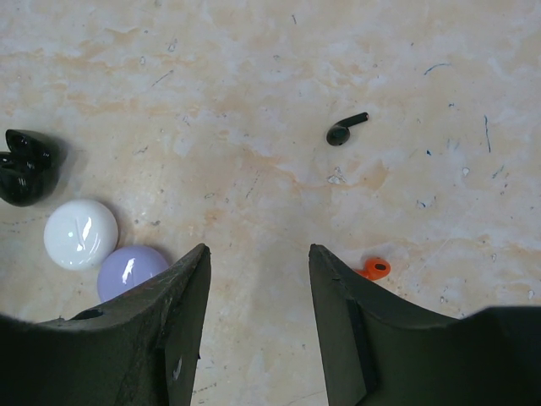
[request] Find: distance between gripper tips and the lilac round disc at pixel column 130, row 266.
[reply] Roughly 10.8 cm.
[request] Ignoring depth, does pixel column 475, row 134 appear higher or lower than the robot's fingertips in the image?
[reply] Higher.
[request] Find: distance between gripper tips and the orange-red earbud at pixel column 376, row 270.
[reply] Roughly 8.7 cm.
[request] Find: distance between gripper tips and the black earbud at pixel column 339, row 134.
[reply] Roughly 10.3 cm.
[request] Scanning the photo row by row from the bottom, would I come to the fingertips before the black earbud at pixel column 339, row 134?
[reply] Yes.
